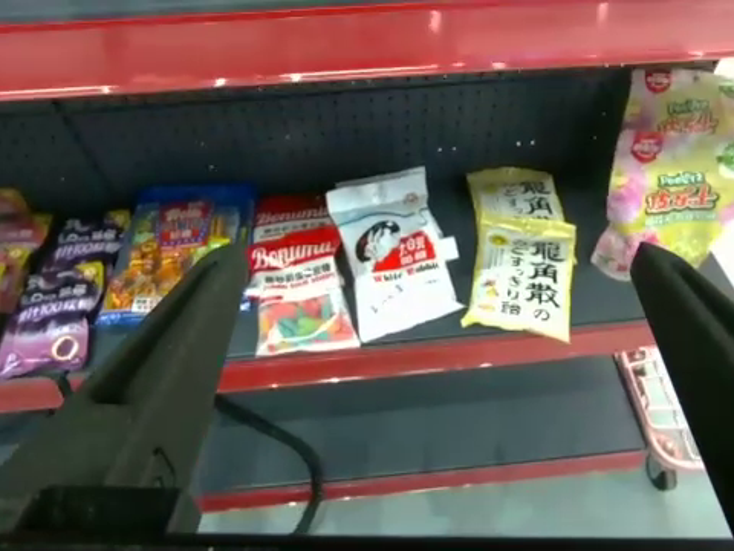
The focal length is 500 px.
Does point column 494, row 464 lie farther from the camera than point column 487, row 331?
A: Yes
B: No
A: Yes
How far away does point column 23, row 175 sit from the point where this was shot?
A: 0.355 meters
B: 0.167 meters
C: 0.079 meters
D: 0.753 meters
D: 0.753 meters
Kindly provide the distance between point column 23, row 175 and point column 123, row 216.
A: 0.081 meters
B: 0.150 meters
B: 0.150 meters
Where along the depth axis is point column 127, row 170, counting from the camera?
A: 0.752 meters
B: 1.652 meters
A: 0.752 meters
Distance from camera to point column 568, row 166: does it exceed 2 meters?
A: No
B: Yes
A: No
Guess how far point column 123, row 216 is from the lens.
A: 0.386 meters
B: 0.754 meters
B: 0.754 meters
